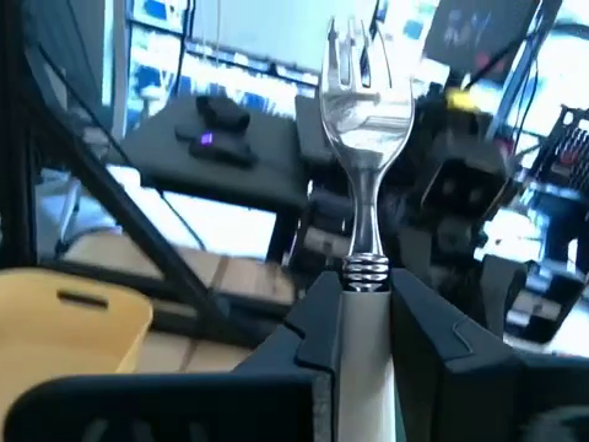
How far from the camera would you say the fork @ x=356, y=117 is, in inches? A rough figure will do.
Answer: 4 in
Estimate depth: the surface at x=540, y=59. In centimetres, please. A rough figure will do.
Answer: 303 cm
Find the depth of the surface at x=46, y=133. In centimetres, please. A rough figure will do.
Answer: 35 cm
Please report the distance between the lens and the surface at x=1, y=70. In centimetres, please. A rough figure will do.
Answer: 33 cm
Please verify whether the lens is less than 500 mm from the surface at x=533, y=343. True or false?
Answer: true
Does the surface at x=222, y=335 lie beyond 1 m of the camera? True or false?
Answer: false
